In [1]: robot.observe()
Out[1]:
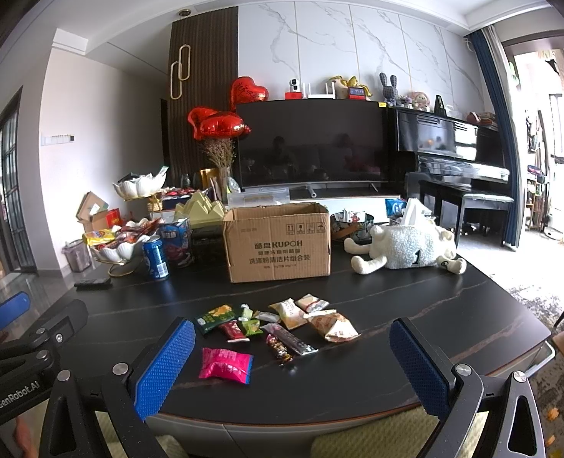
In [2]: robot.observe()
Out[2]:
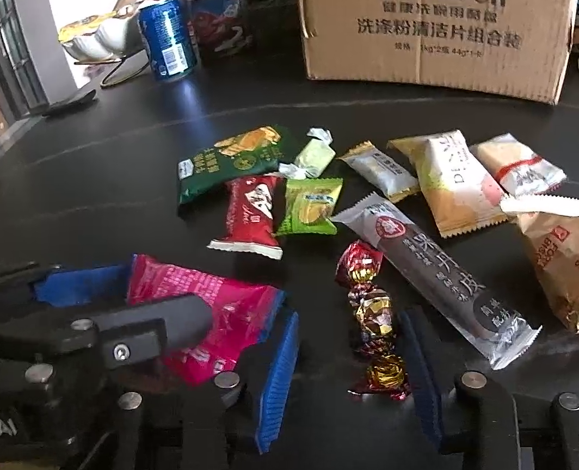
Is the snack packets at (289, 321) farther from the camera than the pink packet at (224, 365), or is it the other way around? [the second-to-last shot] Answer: snack packets
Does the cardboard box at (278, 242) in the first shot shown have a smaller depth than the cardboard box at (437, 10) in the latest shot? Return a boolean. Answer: False
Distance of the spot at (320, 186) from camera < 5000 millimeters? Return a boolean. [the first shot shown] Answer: True
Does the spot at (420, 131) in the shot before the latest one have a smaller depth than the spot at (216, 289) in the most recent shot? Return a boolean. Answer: False
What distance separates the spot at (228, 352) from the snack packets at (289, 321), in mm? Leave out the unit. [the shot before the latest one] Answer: 123
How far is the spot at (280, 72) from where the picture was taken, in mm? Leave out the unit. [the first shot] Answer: 1738
